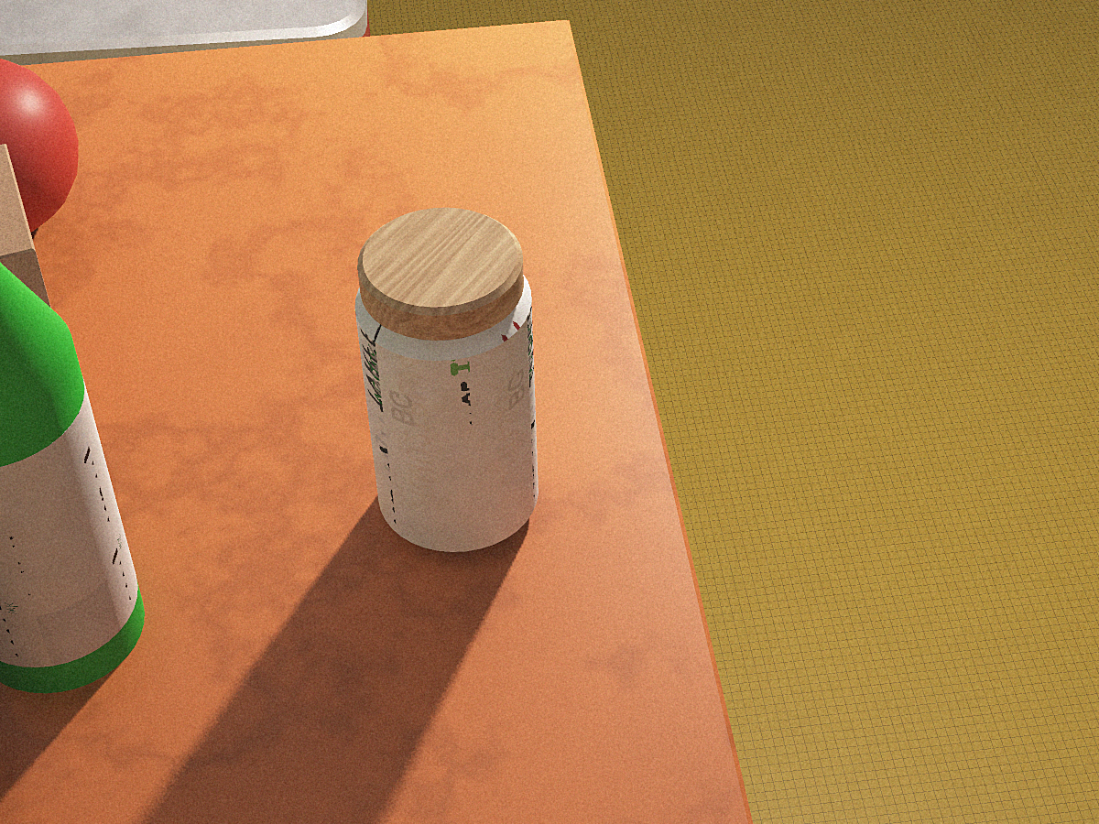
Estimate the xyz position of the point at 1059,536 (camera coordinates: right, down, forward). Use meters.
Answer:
(0.475, 0.117, 1.766)

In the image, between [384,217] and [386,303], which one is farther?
[384,217]

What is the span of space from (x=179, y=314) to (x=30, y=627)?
0.668 ft

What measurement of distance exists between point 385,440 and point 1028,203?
5.179ft

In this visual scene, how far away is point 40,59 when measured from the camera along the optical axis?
156.7 cm

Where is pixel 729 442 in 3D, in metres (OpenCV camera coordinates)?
(0.177, 0.030, 1.861)

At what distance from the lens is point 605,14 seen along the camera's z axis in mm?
2405

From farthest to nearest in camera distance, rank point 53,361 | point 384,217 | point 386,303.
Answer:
point 384,217, point 386,303, point 53,361

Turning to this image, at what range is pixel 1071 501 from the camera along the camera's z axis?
1.797 m

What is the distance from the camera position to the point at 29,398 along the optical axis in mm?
578

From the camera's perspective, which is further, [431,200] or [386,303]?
[431,200]

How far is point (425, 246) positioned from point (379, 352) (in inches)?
1.55

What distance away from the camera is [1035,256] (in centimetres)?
205.2

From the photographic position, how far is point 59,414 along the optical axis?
0.592 meters

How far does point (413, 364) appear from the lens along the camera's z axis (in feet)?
2.087

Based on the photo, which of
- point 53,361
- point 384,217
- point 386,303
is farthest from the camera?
point 384,217

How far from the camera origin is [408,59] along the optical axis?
37.00 inches

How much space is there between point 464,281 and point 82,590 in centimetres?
16.6

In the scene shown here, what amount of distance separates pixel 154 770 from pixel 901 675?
111.1 centimetres

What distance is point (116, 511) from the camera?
65.1 centimetres

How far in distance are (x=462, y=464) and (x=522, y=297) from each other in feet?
0.212

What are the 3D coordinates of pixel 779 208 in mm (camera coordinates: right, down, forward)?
(258, -228, 2120)
